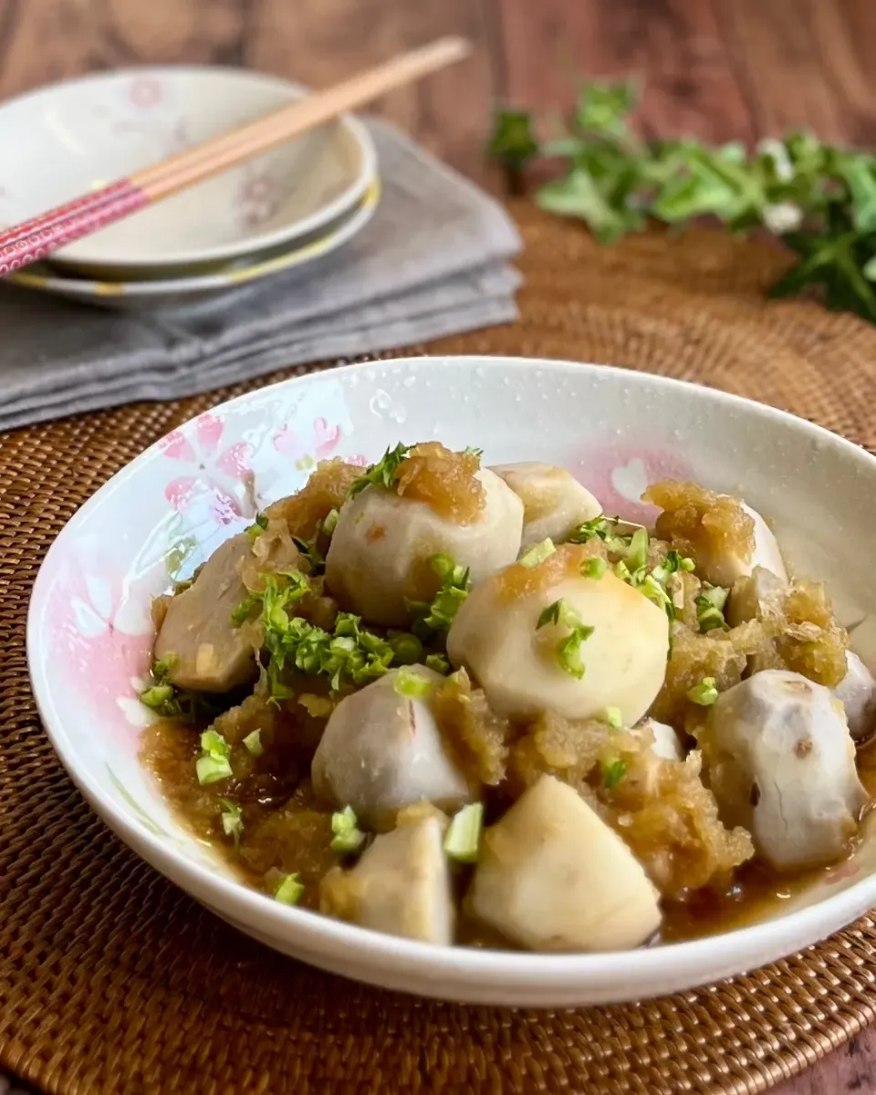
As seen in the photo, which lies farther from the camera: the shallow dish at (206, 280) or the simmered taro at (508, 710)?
The shallow dish.
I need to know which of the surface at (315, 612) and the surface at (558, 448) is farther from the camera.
The surface at (558, 448).
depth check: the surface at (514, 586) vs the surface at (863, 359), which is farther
The surface at (863, 359).
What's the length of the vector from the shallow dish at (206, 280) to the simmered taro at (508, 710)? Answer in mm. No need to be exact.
232 millimetres.
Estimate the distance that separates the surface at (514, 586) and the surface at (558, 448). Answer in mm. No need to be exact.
121 millimetres.
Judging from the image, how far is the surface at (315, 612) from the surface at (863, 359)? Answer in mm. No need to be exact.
262 millimetres.
